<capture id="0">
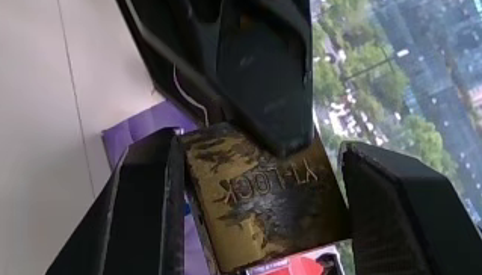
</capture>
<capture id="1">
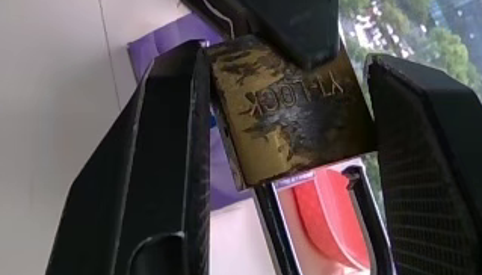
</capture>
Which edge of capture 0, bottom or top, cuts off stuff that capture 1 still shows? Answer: bottom
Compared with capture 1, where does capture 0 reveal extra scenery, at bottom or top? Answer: top
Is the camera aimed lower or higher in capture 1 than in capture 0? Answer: lower
